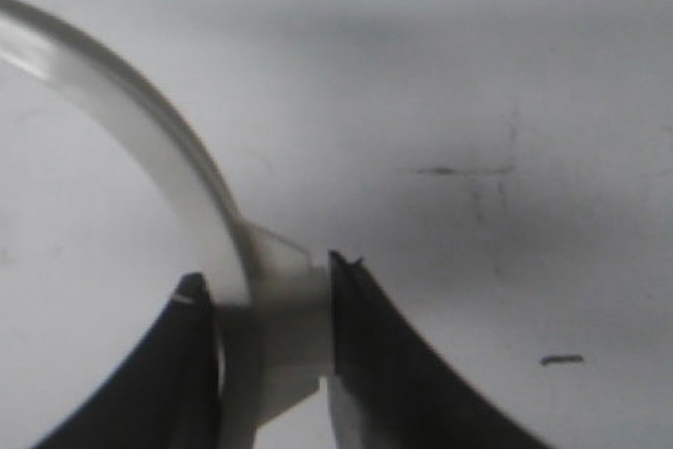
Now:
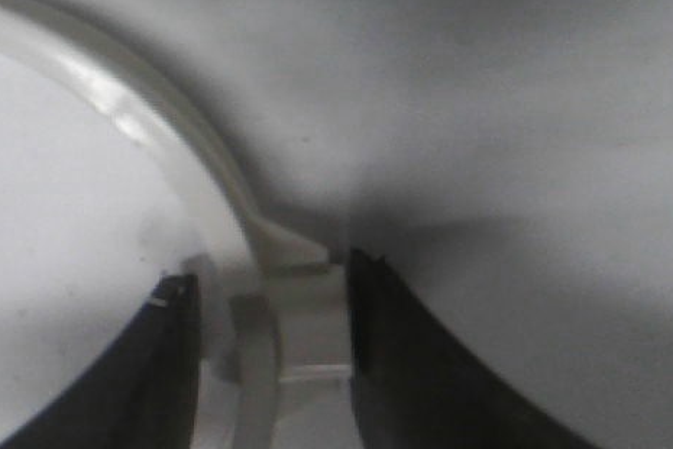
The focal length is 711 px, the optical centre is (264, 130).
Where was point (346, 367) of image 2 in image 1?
moved
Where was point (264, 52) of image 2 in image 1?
out of view
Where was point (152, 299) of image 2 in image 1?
on the gripper
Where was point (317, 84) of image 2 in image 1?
out of view
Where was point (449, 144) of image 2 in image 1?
out of view
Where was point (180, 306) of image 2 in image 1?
on the gripper
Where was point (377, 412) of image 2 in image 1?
on the gripper
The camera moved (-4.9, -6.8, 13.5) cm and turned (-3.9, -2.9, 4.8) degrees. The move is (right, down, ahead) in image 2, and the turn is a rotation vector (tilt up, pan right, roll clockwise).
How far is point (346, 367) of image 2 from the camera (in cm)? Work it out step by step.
Match in image 1: it moved, so can't triangulate
Depth by eye ≈ 11.1 cm
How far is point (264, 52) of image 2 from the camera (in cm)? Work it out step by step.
Match in image 1: out of view, so can't triangulate
Depth by eye ≈ 12.2 cm
